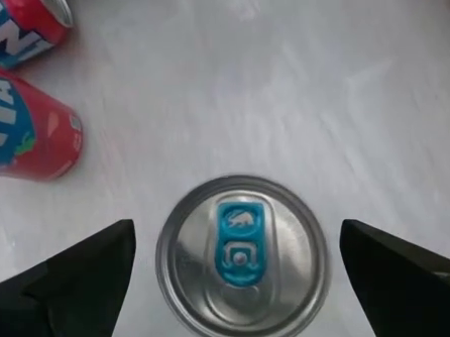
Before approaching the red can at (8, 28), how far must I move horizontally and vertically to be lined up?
Move 15.4 centimetres left and 7.6 centimetres up to align with the red can at (8, 28).
